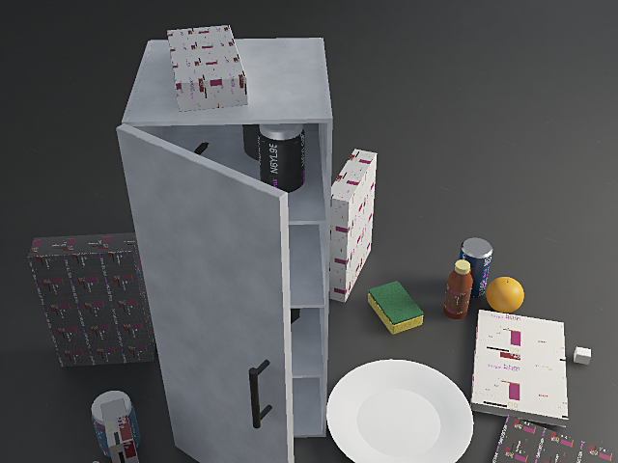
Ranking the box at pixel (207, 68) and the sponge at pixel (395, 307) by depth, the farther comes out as the sponge.
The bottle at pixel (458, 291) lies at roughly 151 centimetres from the camera.
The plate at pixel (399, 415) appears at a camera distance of 136 centimetres.
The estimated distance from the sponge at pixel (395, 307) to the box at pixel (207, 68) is 76 centimetres.
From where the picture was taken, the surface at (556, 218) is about 184 centimetres away.
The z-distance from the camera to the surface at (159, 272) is 103 centimetres.
